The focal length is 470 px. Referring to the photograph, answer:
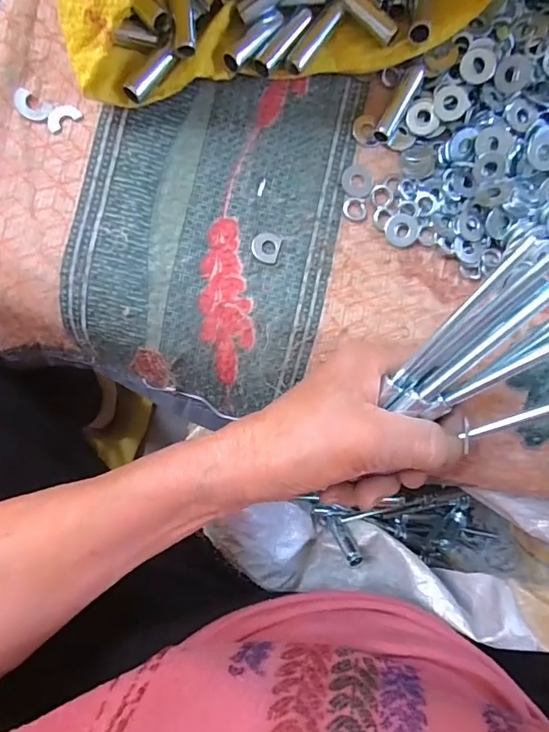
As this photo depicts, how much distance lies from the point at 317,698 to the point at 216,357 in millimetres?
177

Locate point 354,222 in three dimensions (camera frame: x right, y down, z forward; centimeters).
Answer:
(4.6, -8.3, 27.1)

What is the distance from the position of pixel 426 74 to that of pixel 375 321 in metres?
0.14

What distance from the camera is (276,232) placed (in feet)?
0.87

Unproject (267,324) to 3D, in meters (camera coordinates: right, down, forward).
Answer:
(-0.004, -0.023, 0.260)

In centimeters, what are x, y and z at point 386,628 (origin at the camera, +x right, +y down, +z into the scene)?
(7.5, 17.6, 31.6)

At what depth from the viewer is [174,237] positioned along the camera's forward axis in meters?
0.26

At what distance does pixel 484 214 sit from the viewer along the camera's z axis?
0.27m

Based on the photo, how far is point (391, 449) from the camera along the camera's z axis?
21.2cm

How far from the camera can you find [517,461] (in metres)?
0.29

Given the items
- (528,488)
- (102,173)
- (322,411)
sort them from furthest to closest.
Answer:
(528,488), (102,173), (322,411)

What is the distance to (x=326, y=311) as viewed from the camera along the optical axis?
26.3cm

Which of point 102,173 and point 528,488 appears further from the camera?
point 528,488

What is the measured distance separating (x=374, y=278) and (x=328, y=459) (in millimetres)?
113

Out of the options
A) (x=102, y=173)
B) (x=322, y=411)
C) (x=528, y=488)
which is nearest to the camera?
(x=322, y=411)

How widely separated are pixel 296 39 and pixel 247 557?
0.34 meters

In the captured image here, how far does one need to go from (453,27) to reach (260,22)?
105 millimetres

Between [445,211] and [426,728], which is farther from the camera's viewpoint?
[445,211]

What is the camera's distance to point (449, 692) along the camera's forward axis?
0.26 metres

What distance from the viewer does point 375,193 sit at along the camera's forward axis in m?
0.27

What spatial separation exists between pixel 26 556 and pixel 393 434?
0.18 metres

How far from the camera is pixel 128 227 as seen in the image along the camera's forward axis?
25.4cm
